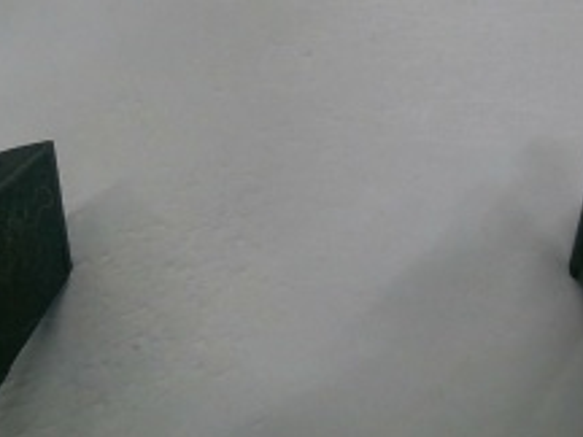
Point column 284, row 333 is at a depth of 9.6 centimeters.
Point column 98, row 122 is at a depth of 10.9 centimeters.
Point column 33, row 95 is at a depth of 11.1 centimeters.
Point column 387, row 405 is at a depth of 9.2 centimeters.
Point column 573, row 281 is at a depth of 10.1 centimeters.
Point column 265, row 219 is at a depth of 10.3 centimeters.
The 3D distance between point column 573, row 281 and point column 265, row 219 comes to 5.4 centimeters.
